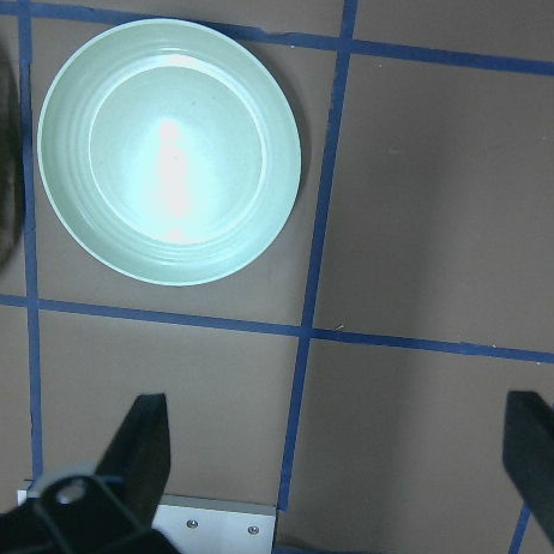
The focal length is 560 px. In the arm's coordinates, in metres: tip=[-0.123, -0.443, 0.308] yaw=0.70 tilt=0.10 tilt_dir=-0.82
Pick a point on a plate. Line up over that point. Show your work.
Plate: at (169, 150)
Spot straight below the gripper: (315, 202)
Error right in the picture: about -0.112 m
Error up in the picture: about 0.044 m
Picture right, in the arm's axes = (cos(yaw), sin(yaw)) = (cos(0.70), sin(0.70)) = (0.765, 0.644)
Picture up, in the arm's axes = (-sin(yaw), cos(yaw)) = (-0.644, 0.765)
Move = error right * picture right + error up * picture up = -0.112 * (0.765, 0.644) + 0.044 * (-0.644, 0.765) = (-0.114, -0.038) m
Goal = tip + move = (-0.123, -0.443) + (-0.114, -0.038) = (-0.237, -0.481) m
Length of the move = sqrt((-0.114)^2 + (-0.038)^2) = 0.120 m
Already lined up (within 0.02 m)? 0.120 >= 0.02, so no
